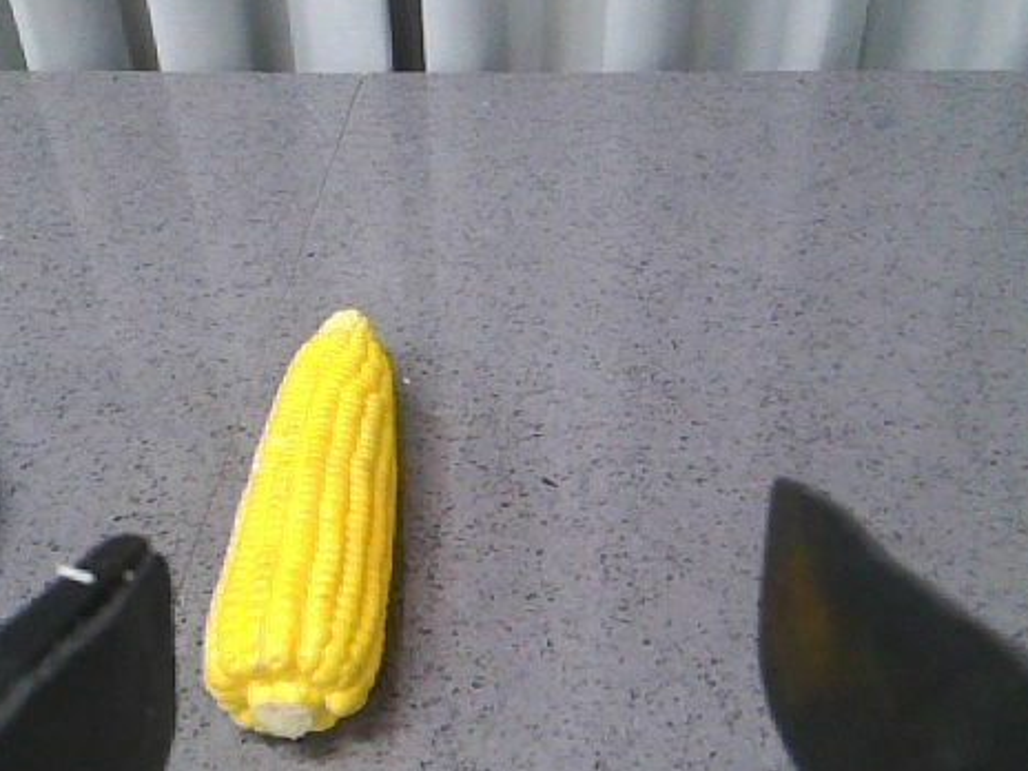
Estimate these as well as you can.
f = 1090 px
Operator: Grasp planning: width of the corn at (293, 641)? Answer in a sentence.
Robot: The estimated width of the corn at (293, 641) is 0.048 m.
